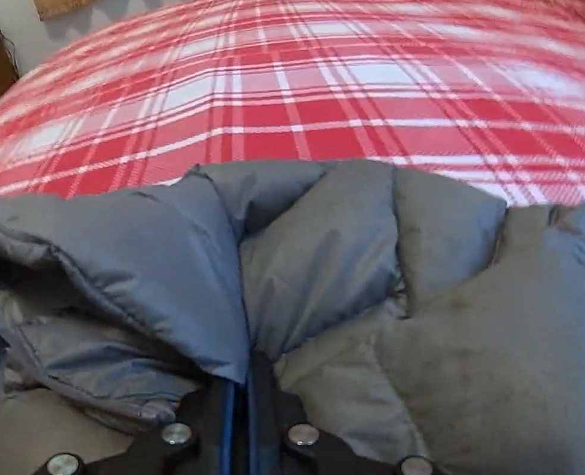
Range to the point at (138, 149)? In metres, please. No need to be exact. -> I'd say 0.24 metres.
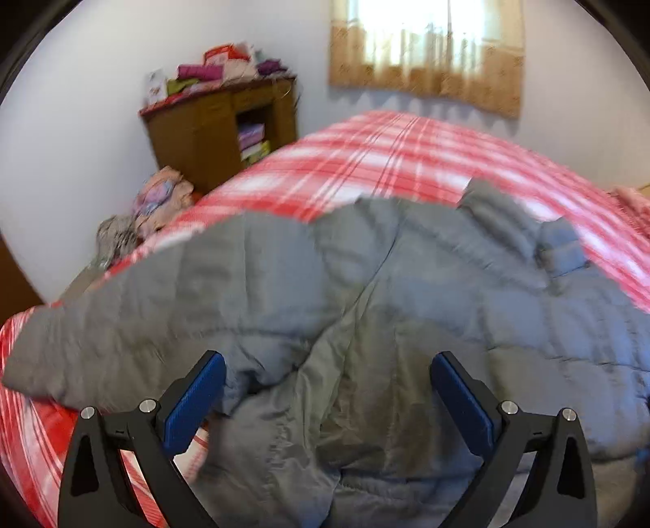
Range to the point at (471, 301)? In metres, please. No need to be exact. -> I'd say 0.16 metres.
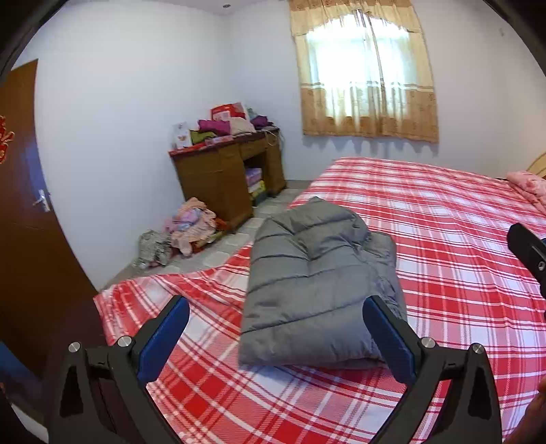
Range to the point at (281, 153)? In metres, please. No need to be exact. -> I'd say 2.35 metres.
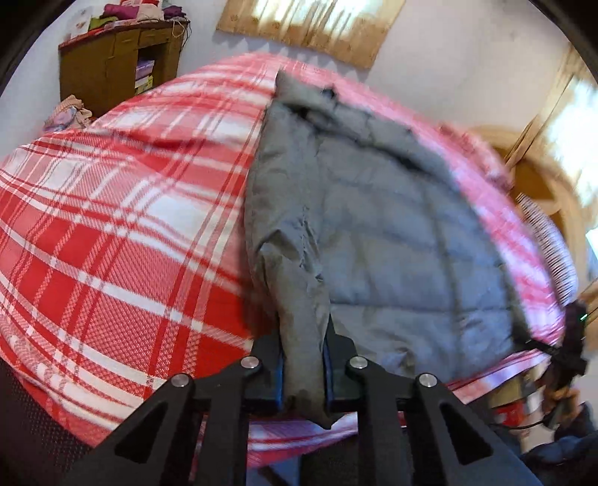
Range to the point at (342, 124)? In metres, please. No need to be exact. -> I'd say 0.31 metres.
